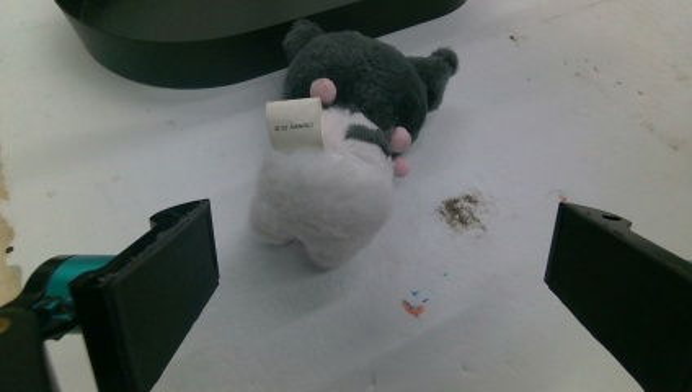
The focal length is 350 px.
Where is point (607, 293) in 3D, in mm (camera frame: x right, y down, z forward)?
(56, 21, 74)

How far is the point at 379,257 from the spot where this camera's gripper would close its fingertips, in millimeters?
45

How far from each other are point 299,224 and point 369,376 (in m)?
0.062

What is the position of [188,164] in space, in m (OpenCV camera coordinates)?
(-0.075, -0.015, 0.171)

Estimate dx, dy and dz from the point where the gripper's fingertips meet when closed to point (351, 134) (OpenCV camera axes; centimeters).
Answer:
(-0.8, -2.7, 0.5)

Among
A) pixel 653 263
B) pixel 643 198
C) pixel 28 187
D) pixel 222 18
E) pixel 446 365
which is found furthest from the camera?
pixel 222 18

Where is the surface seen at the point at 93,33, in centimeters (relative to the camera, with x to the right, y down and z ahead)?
(-12.6, -8.1, 17.6)

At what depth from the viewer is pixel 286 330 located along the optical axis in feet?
0.439

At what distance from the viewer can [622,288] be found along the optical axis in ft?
0.232

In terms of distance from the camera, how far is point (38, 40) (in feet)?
0.687

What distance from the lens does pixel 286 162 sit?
11.0cm

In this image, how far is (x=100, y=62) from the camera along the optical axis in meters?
0.200

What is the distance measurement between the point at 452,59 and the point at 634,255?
14.2 cm

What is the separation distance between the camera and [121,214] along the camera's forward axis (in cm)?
15.4

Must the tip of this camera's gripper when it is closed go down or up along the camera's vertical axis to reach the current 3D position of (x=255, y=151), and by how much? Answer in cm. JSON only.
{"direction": "up", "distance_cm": 2.9}

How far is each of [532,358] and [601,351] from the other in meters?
0.029

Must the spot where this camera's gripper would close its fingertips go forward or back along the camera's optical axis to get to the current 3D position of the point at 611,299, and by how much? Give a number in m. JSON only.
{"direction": "back", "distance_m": 0.039}

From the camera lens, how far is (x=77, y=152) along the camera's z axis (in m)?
0.170

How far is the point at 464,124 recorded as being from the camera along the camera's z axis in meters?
0.199

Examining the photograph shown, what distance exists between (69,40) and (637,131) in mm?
345

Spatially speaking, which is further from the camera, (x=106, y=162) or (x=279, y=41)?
(x=279, y=41)

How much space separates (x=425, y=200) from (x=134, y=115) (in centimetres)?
15.6

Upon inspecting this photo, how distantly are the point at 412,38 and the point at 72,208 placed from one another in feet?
0.711

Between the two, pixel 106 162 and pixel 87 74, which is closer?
pixel 106 162

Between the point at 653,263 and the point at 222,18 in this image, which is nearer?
the point at 653,263

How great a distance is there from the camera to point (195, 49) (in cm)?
17.8

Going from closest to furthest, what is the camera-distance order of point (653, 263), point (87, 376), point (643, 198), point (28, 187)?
point (653, 263) < point (87, 376) < point (28, 187) < point (643, 198)
